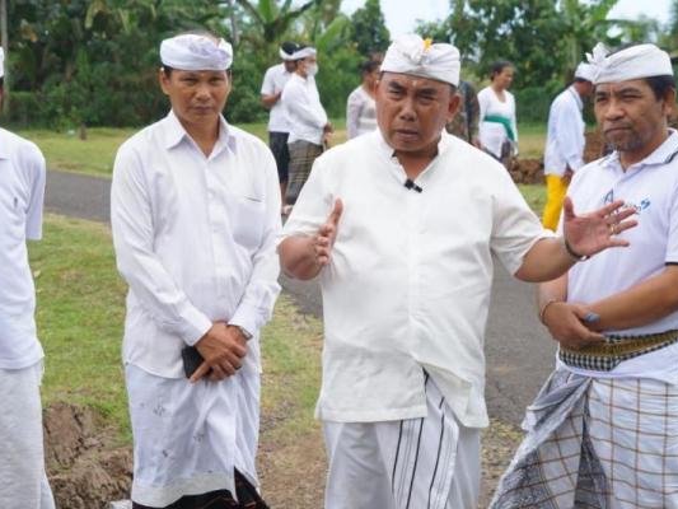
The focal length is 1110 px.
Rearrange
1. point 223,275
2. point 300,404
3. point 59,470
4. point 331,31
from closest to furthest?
point 223,275, point 59,470, point 300,404, point 331,31

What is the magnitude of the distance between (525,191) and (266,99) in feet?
16.2

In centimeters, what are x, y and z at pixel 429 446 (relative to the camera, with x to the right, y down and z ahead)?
(27, 58, 336)

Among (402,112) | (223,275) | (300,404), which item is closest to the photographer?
(402,112)

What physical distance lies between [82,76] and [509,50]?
12.0 metres

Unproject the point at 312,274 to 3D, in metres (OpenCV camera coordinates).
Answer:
(-0.08, 0.06, 3.43)

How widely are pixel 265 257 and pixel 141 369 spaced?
0.63 m

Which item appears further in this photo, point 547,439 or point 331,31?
point 331,31

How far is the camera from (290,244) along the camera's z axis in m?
3.46

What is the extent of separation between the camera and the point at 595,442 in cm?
371

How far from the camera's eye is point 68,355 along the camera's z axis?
699 cm

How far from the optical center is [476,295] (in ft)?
11.4

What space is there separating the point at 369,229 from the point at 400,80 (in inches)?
18.6

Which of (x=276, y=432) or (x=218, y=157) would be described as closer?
(x=218, y=157)

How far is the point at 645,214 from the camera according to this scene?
11.7ft

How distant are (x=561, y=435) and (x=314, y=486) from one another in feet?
5.51

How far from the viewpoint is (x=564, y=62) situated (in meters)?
31.2

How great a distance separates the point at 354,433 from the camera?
11.2ft

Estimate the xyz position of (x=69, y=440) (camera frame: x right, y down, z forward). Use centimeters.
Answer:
(-133, 92, 548)

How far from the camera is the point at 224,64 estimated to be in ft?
13.6

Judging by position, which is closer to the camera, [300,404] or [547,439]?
[547,439]

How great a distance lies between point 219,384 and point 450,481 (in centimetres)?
104

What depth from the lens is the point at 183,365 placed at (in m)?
4.00
